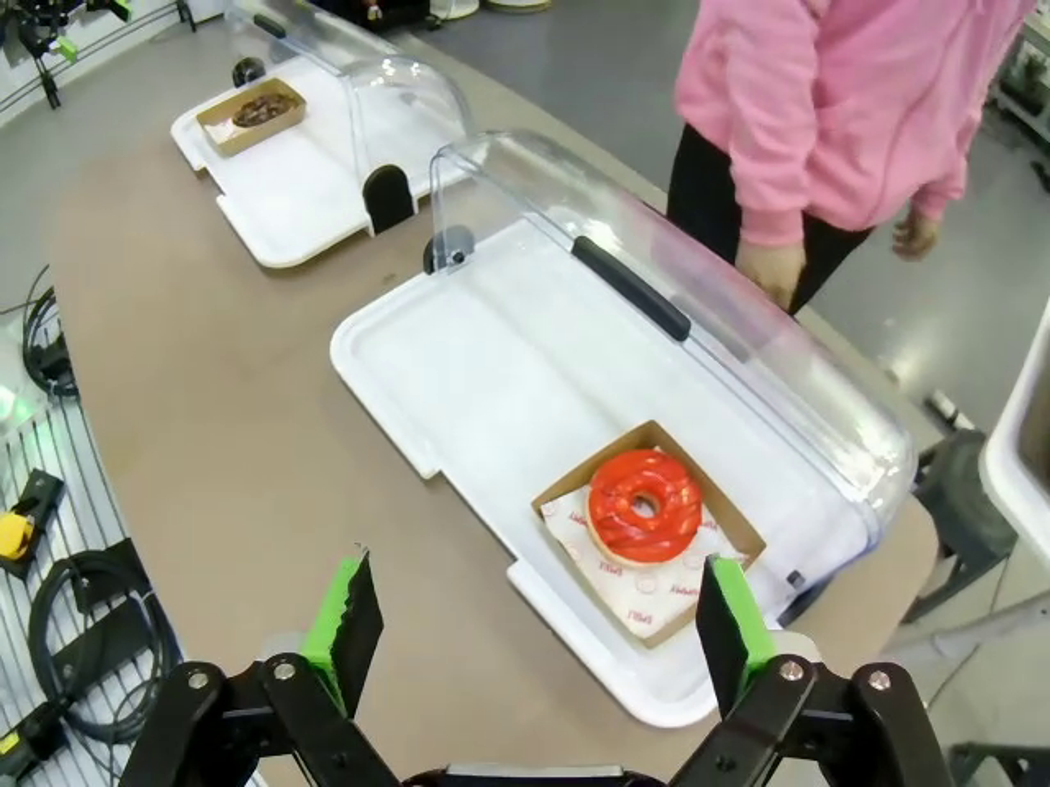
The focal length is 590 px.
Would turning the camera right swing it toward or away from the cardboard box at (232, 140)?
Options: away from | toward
away from
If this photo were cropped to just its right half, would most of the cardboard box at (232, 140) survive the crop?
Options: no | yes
no
